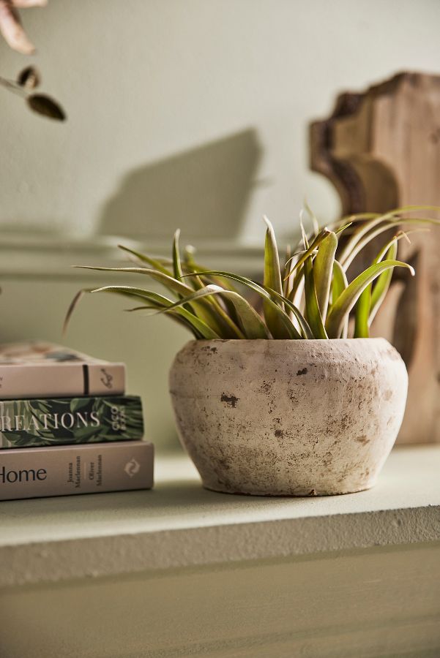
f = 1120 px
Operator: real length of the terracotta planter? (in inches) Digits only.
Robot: 6.8
